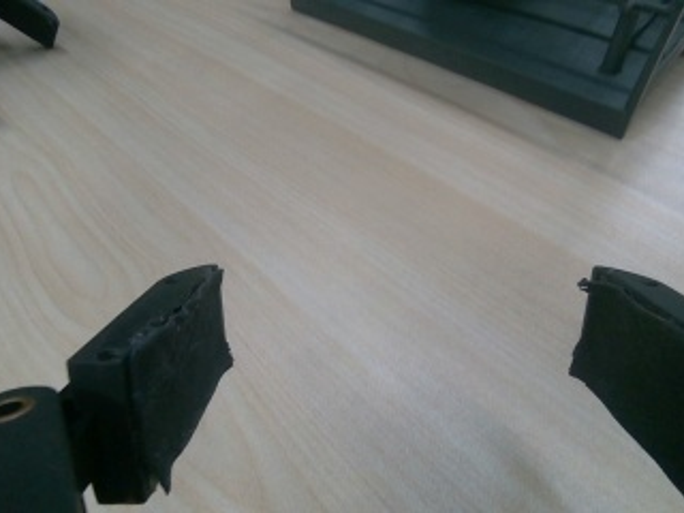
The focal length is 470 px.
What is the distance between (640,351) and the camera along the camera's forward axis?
79mm

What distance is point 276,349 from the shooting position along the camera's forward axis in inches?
5.99

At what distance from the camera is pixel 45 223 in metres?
0.203

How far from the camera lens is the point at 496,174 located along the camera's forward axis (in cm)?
19.3

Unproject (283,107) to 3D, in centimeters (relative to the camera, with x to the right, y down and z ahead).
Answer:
(-3.0, -7.6, 24.0)

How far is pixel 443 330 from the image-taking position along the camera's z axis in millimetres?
150

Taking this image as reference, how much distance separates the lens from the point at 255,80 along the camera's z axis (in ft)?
0.853

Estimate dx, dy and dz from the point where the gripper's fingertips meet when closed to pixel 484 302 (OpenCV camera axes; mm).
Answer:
(35, 9, 43)

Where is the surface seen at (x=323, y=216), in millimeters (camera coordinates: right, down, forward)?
(-7, -16, 188)

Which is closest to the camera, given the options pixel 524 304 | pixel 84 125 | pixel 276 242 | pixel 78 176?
pixel 524 304

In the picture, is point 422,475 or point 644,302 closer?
point 644,302

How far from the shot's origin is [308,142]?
22.0 cm

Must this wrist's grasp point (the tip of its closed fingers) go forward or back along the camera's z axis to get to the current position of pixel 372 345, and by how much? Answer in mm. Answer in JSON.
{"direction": "forward", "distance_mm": 38}

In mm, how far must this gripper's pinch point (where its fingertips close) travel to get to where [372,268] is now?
57

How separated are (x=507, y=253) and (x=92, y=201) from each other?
0.177 meters

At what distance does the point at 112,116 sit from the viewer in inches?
9.89

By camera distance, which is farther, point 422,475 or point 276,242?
point 276,242

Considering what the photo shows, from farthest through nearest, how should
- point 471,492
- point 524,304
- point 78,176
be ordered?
point 78,176, point 524,304, point 471,492

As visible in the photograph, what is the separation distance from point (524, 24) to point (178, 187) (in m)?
0.186

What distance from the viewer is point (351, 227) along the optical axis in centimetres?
18.3

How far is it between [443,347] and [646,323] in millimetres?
74

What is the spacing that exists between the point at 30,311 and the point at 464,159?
0.181 metres

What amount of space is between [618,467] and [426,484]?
0.051 metres

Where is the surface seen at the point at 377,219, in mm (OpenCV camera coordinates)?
(14, -15, 184)

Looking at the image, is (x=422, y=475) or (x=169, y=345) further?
(x=422, y=475)

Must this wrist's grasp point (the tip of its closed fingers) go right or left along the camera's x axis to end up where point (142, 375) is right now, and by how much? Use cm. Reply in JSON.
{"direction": "left", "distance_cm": 4.0}

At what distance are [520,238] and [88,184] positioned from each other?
0.190 metres
